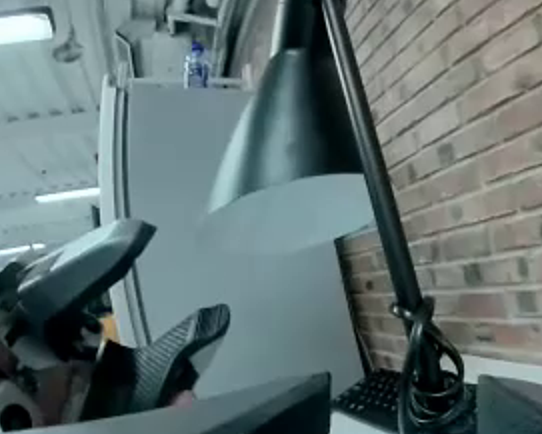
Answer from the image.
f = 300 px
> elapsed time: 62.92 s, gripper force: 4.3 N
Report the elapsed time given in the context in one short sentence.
The elapsed time is 62.92 s.
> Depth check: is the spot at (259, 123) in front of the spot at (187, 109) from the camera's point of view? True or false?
true
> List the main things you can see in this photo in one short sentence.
I can see a desk lamp with a coiled cable, a keyboard, a wall, a large pale panel, a bottle, ceiling lights and part of a gripper.
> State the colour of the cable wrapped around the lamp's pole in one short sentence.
The cable is black.
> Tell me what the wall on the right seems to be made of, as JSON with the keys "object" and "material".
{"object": "wall", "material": "brick"}
